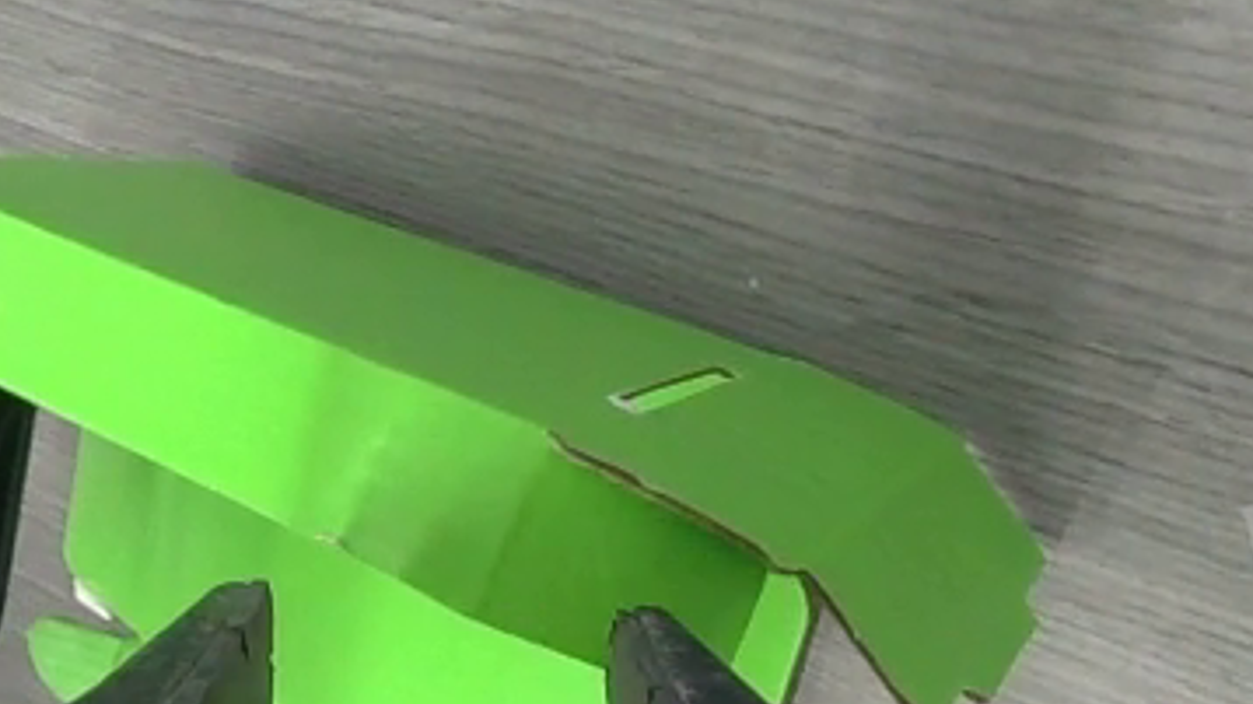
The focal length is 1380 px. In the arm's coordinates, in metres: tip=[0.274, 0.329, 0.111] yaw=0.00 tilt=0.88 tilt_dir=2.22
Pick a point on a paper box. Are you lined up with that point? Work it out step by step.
Paper box: at (467, 460)
Spot straight below the gripper: (461, 615)
Offset right in the image ≈ -0.002 m
Offset up in the image ≈ 0.017 m
Image right, in the arm's axes = (cos(yaw), sin(yaw)) = (cos(0.00), sin(0.00)) = (1.000, 0.000)
Image up, in the arm's axes = (-sin(yaw), cos(yaw)) = (0.000, 1.000)
Move = offset right · image right + offset up · image up = -0.002 · (1.000, 0.000) + 0.017 · (0.000, 1.000) = (-0.002, 0.017) m
Target = tip + move = (0.274, 0.329) + (-0.002, 0.017) = (0.272, 0.346) m
Length of the move = √((-0.002)² + 0.017²) = 0.017 m
Lined up (within 0.02 m)? 0.017 < 0.02, so yes
